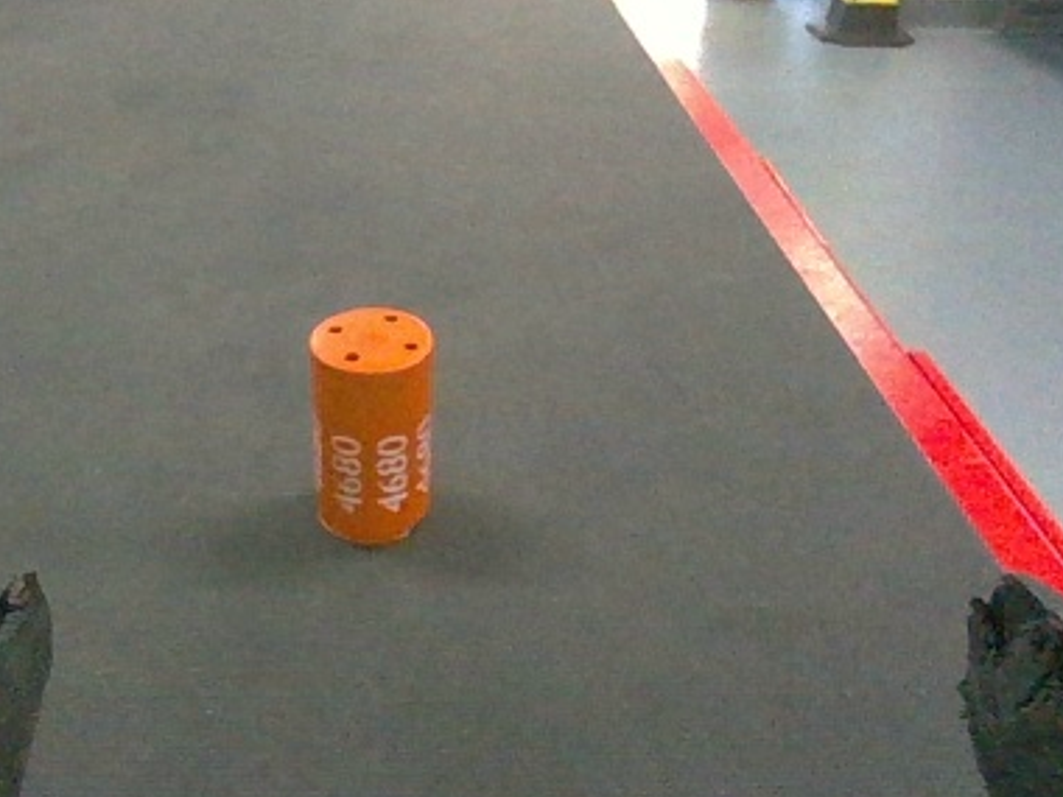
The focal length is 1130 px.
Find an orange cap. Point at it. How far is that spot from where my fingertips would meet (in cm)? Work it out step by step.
Where the fingertips would meet: pixel (494, 615), depth: about 10.1 cm
Orange cap: pixel (373, 426), depth: about 39.8 cm
Forward = object depth - fingertip depth = 39.8 - 10.1 = 29.7 cm
Right of the fingertips: about -1.7 cm
Down from the fingertips: about 0.0 cm
Distance = sqrt(forward^2 + right^2 + down^2) = sqrt(29.7^2 + (-1.7)^2 + 0.0^2) = 29.7 cm
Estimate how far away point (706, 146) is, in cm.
81.6
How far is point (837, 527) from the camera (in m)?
0.440
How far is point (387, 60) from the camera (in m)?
0.993
